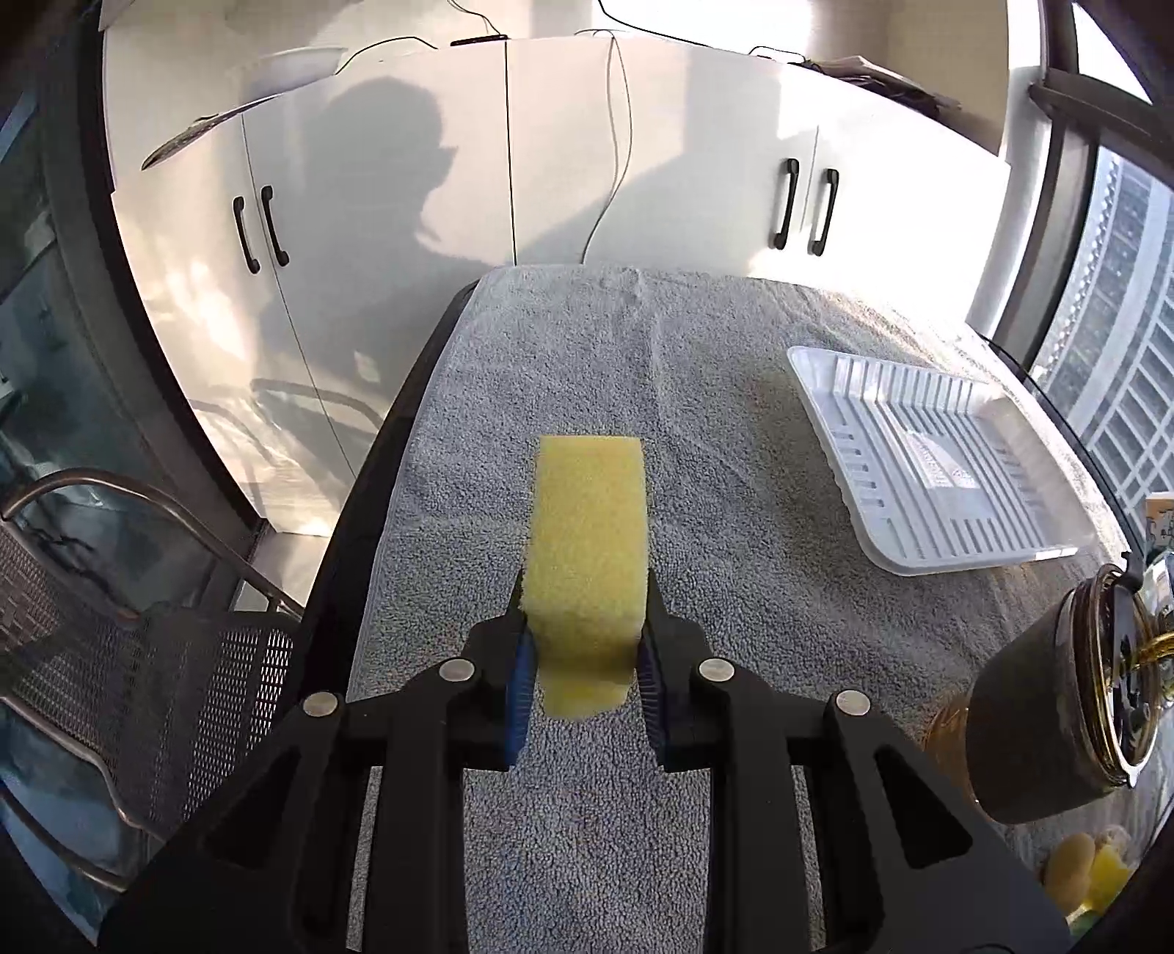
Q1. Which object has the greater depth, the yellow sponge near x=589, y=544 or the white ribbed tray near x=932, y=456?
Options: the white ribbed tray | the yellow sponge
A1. the white ribbed tray

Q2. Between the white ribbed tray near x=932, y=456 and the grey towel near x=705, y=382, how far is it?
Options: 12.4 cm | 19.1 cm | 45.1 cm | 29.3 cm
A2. 19.1 cm

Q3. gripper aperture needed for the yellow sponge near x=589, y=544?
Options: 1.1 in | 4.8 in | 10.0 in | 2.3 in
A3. 1.1 in

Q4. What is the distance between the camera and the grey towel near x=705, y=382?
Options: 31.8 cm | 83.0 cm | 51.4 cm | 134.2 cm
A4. 31.8 cm

